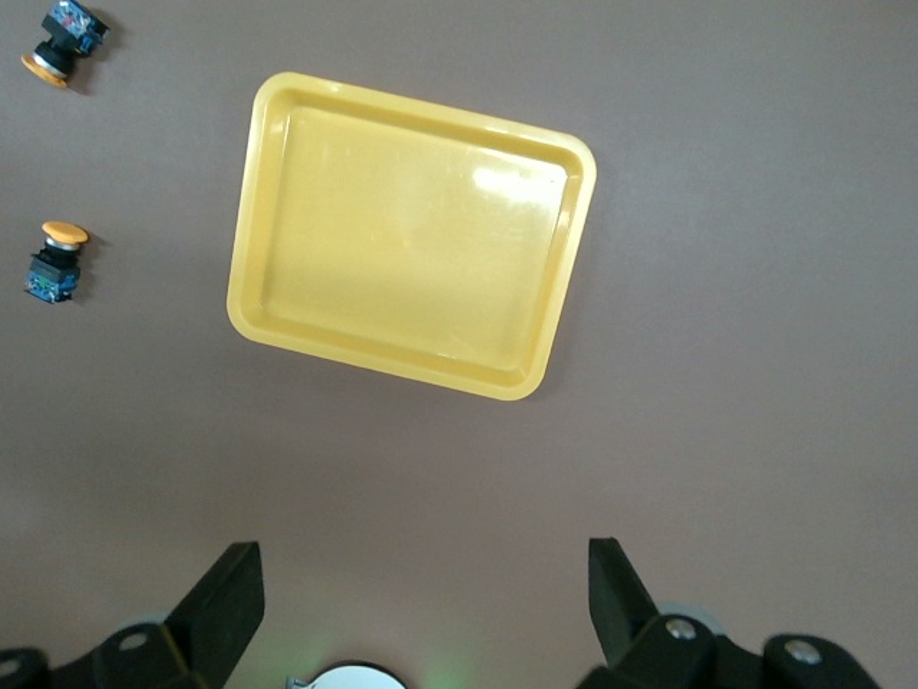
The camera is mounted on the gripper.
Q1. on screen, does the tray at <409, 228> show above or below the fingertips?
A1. above

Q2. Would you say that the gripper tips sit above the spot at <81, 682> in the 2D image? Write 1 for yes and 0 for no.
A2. 1

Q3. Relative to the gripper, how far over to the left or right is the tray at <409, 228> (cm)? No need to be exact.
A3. left by 4 centimeters

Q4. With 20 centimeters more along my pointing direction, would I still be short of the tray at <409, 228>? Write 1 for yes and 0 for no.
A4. 1

